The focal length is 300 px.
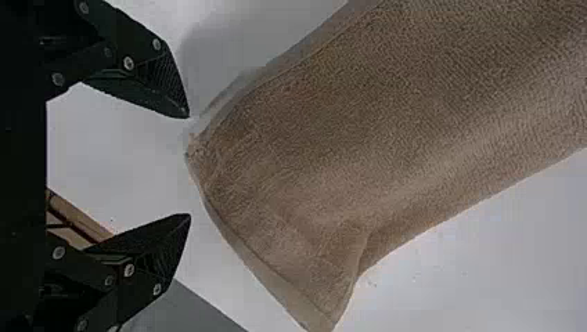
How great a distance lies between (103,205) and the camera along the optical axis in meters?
0.24

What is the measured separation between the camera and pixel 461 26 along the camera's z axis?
0.16 meters

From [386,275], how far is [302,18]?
210mm

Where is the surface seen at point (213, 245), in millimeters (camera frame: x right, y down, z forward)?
(-70, 68, 251)

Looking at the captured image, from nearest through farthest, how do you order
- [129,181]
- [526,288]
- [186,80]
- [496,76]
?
1. [496,76]
2. [186,80]
3. [129,181]
4. [526,288]

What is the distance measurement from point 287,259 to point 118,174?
0.470ft

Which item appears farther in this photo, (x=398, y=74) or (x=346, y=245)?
(x=346, y=245)

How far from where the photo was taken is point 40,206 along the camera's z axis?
0.313ft

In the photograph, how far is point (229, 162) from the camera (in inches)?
7.10

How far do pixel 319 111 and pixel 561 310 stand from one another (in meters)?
0.28

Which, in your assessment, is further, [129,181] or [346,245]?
[129,181]

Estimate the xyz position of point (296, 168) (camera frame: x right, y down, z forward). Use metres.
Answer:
(-0.001, 0.002, 0.180)

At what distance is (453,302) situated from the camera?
0.26 meters

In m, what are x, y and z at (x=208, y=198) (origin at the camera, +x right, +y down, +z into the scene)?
(-0.056, 0.021, 0.188)

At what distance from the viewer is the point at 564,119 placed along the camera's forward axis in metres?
0.16

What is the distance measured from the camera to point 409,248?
239 millimetres

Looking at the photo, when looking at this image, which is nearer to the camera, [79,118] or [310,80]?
[310,80]

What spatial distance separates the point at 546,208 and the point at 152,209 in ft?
0.97

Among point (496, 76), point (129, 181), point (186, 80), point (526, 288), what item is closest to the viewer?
point (496, 76)

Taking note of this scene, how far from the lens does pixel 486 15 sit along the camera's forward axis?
153 millimetres

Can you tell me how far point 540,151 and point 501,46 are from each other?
0.213 ft

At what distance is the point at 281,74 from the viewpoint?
0.586ft
